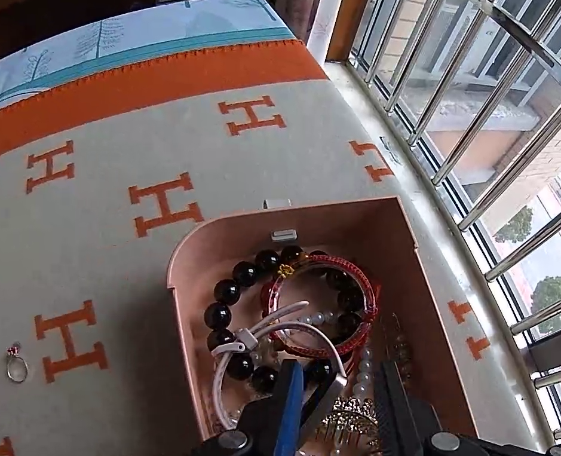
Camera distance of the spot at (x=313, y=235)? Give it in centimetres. Approx. 22.0 centimetres.
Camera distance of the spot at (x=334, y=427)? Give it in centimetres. Approx. 17.5 centimetres.
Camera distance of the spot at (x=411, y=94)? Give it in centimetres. Approx. 80.2 centimetres.
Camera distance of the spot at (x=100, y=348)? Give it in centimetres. Approx. 19.3 centimetres.
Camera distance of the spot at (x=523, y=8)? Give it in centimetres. Approx. 42.4 centimetres.
